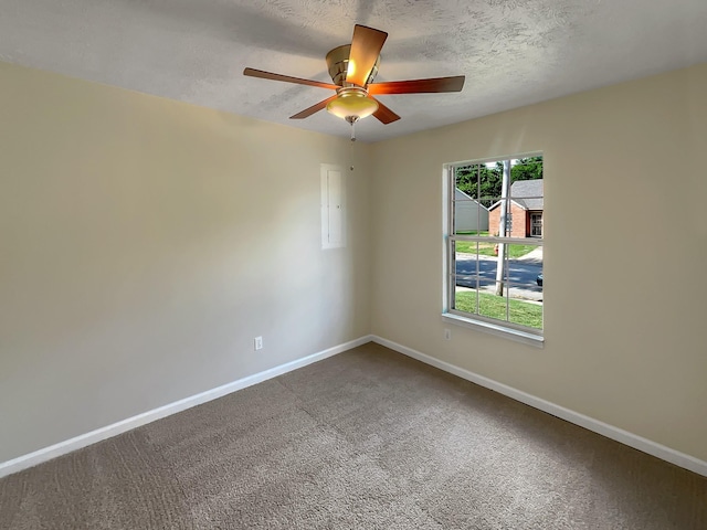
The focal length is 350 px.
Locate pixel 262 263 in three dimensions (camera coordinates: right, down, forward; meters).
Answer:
(-0.84, -0.02, 3.19)

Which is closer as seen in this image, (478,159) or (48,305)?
(48,305)

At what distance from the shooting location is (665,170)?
6.91 ft

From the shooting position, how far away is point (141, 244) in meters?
2.52

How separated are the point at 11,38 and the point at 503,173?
3.28m

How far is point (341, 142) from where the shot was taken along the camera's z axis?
12.3 ft

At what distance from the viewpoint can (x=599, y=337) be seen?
8.01 ft

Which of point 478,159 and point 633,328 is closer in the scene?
point 633,328

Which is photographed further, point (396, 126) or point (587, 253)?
point (396, 126)

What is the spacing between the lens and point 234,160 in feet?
9.68

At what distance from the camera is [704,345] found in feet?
6.68

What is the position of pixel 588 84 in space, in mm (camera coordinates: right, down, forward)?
(1535, -1181, 2266)

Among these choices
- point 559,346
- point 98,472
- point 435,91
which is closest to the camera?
point 435,91

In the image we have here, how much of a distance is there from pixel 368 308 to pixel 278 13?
126 inches

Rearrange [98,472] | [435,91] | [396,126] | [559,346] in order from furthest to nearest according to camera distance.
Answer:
[396,126] > [559,346] > [98,472] > [435,91]

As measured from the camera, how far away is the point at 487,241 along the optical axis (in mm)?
3166

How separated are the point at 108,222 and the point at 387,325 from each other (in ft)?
9.38

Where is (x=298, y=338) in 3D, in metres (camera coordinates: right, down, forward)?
(-0.56, 0.75, 3.54)

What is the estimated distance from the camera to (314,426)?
8.43 ft

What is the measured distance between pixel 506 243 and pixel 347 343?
2.03 meters

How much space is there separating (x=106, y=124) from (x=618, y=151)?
3.41m

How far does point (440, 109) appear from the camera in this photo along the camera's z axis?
9.05 feet

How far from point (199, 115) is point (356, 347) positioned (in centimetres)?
283
